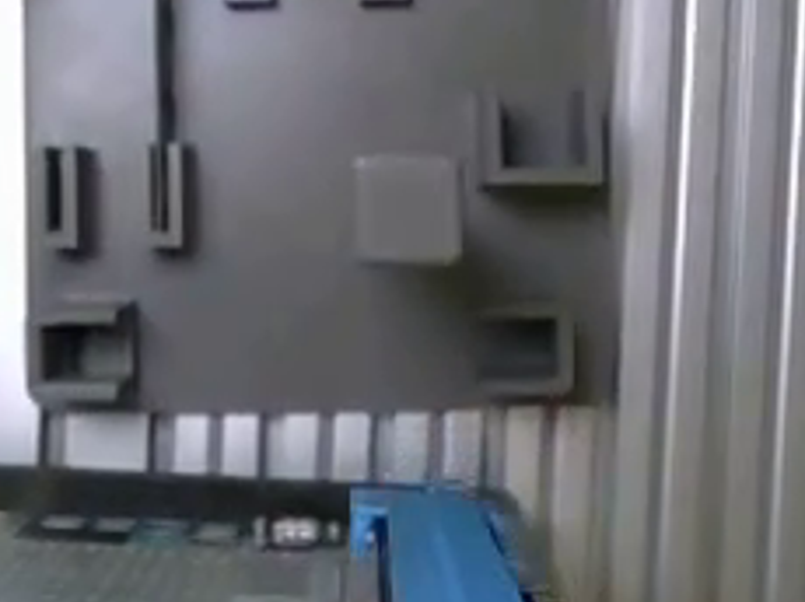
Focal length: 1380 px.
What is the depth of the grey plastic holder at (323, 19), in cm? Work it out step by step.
True span ≈ 20.1 cm
Edge pixels: (30, 107), (611, 100)
Span in pixels = √((611 - 30)² + (107 - 100)²) = 581 px
Distance = focal length · true span / span in pixels = 1380 · 20.1 / 581 = 47.7 cm
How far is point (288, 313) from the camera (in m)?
0.488
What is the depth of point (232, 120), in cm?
48.6
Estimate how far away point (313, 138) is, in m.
0.486
